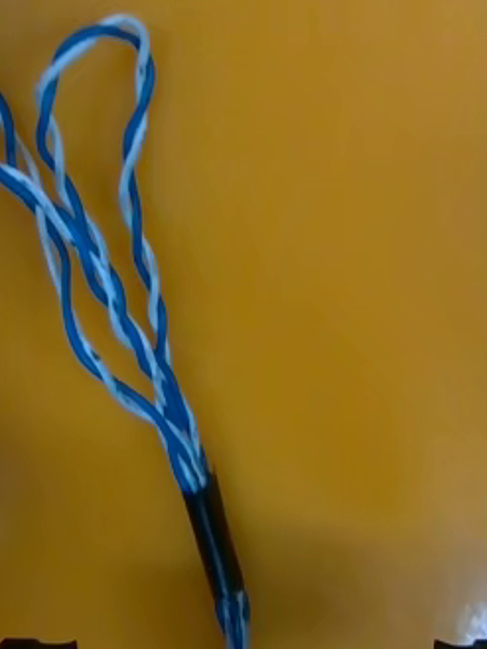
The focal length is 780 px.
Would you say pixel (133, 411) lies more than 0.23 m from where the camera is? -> no
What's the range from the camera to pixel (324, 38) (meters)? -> 0.097
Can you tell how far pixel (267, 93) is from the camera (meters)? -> 0.099
